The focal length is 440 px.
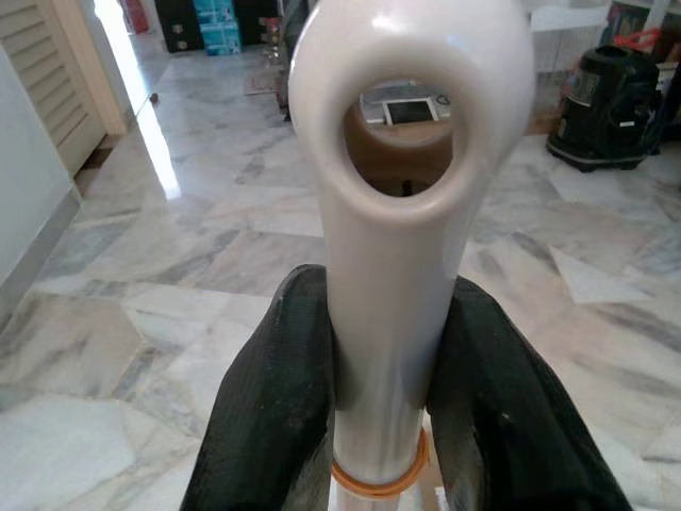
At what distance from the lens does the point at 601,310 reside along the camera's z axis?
1.080 meters

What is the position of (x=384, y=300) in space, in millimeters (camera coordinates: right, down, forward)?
(6, 7, 65)

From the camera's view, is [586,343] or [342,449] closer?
[342,449]

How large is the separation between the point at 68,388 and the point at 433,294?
114.2cm

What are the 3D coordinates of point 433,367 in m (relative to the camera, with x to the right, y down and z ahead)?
(0.017, 0.022, 0.083)

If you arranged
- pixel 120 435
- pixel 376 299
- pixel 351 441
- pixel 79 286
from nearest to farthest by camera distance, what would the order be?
pixel 376 299, pixel 351 441, pixel 120 435, pixel 79 286

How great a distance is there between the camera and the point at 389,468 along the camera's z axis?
101mm

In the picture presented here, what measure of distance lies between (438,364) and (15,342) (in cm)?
132.8

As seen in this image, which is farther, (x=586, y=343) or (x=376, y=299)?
(x=586, y=343)

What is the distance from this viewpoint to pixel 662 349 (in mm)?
982

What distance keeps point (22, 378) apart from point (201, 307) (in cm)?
42.0

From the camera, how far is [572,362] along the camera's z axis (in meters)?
0.959

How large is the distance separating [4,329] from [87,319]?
208 millimetres

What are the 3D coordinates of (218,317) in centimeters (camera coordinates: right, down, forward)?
(-32.6, 16.1, 111.5)

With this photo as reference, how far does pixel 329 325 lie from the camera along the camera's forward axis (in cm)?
7.2

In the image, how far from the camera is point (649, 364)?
3.124 ft

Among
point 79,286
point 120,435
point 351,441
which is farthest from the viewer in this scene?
point 79,286

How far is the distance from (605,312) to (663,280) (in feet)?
0.769

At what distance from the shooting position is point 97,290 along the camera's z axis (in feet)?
4.002

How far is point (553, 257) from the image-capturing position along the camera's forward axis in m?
1.243

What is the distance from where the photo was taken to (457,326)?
7.7 centimetres

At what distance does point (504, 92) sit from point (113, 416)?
1.050m
